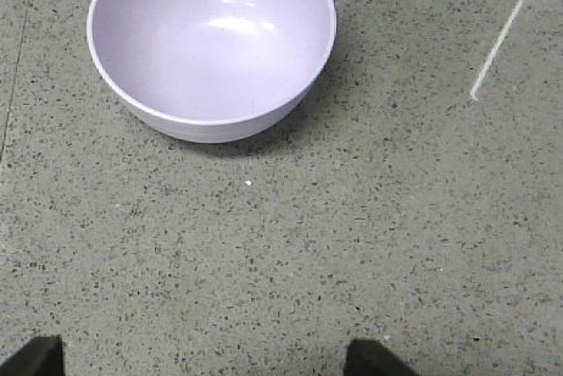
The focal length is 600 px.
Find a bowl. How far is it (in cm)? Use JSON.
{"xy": [210, 45], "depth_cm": 37.5}
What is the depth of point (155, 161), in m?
0.357
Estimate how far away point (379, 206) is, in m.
0.342
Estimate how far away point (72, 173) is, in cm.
35.6
